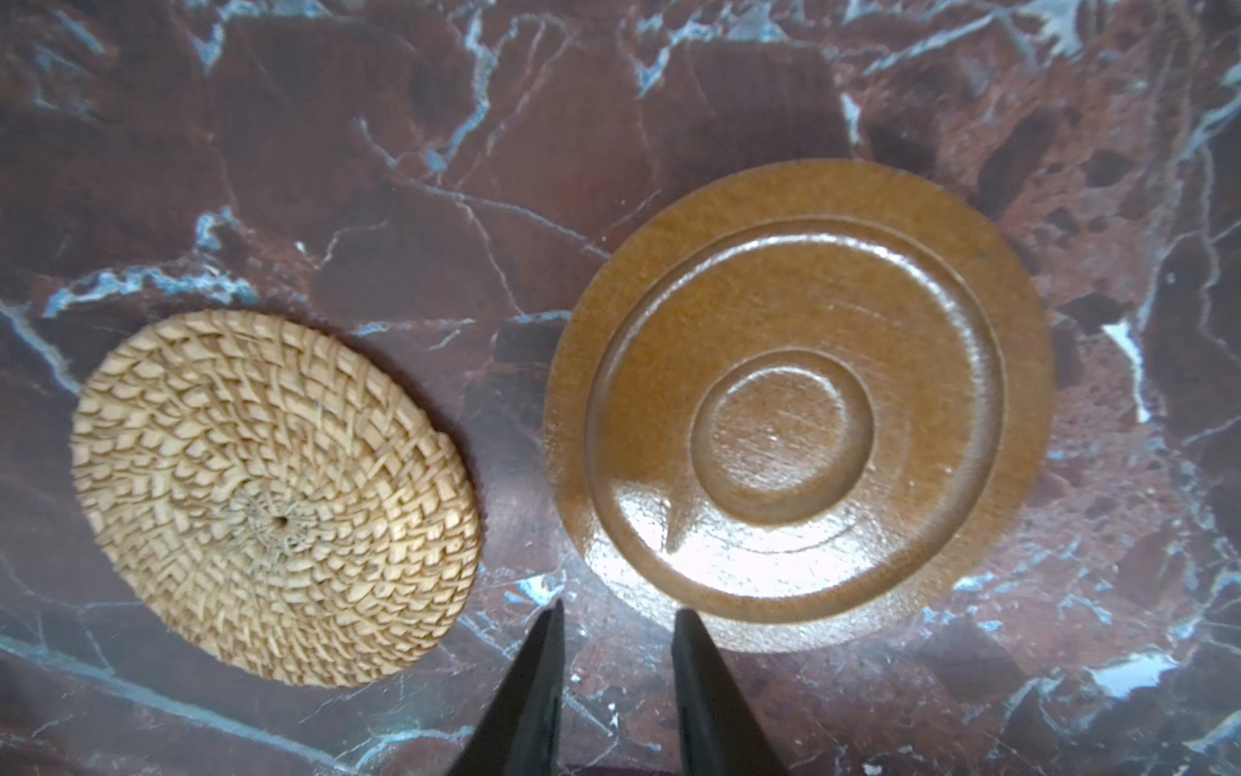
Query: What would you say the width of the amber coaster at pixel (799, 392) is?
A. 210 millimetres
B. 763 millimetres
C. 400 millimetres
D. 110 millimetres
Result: D.
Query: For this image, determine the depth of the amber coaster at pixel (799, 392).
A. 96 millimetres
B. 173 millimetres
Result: A.
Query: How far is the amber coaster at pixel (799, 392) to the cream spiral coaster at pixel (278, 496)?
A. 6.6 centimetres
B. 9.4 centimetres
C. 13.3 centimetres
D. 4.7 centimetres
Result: C.
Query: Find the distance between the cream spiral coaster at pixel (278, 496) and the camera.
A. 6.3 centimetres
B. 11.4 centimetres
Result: B.
